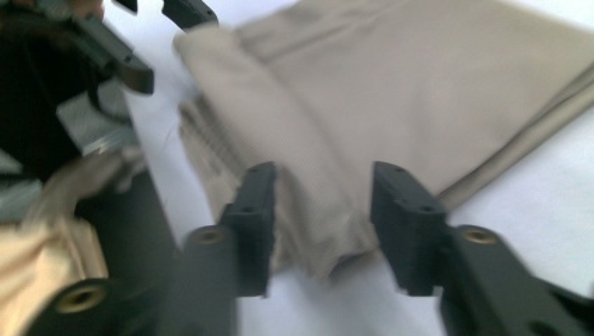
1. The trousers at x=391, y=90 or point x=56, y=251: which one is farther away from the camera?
point x=56, y=251
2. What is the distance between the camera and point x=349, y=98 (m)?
approximately 0.19 m
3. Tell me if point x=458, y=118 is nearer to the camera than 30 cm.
yes
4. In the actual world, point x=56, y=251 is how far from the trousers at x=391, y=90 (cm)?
approximately 28 cm
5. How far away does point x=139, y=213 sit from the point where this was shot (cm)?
approximately 30 cm
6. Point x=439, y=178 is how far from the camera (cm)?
approximately 15 cm
